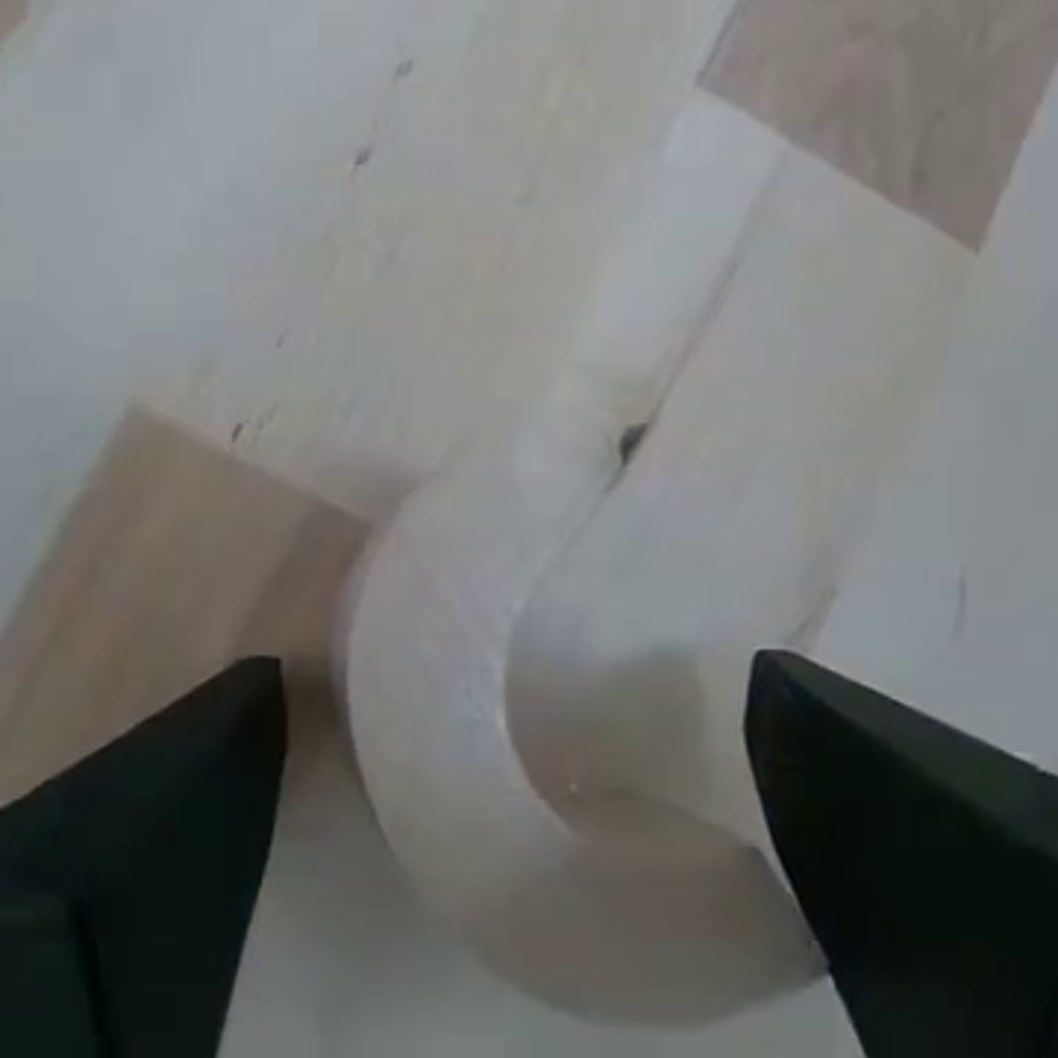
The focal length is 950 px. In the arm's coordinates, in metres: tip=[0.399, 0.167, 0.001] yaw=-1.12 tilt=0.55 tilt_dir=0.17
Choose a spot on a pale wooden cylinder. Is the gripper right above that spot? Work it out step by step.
Pale wooden cylinder: at (448, 771)
Spot straight below the gripper: (511, 694)
Error right in the image ~ -0.012 m
Error up in the image ~ -0.006 m
Image right, in the arm's axes = (cos(yaw), sin(yaw)) = (cos(-1.12), sin(-1.12)) = (0.436, -0.900)
Image up, in the arm's axes = (-sin(yaw), cos(yaw)) = (0.900, 0.436)
Move = error right * image right + error up * image up = -0.012 * (0.436, -0.900) + (-0.006) * (0.900, 0.436) = (-0.011, 0.008) m
New position = tip + move = (0.399, 0.167) + (-0.011, 0.008) = (0.388, 0.175) m
Length of the move = sqrt((-0.011)**2 + 0.008**2) = 0.014 m
Lined up (within 0.02 m)? 0.014 < 0.02, so yes
